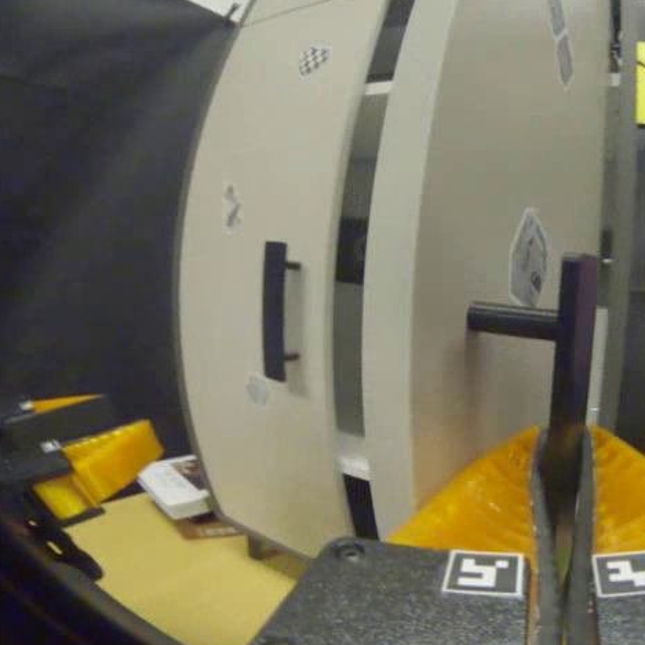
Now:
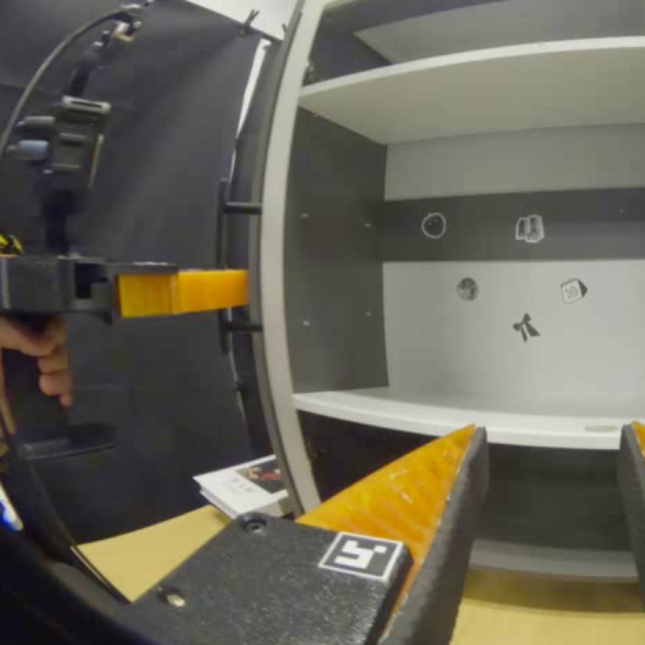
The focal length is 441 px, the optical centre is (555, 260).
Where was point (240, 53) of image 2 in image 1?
[214, 48]
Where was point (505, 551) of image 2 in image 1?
hidden
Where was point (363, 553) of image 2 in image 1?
on the gripper
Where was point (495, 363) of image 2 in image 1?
hidden
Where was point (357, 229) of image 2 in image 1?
hidden
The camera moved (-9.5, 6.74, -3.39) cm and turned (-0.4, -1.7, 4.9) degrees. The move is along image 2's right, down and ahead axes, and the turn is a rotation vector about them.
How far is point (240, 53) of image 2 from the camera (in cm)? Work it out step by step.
Match in image 1: (214, 48)
Lens distortion: too large to triangulate
Depth by eye ≈ 93.5 cm
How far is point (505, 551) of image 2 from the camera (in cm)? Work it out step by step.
Match in image 1: hidden, so can't triangulate
Depth by eye ≈ 50.5 cm
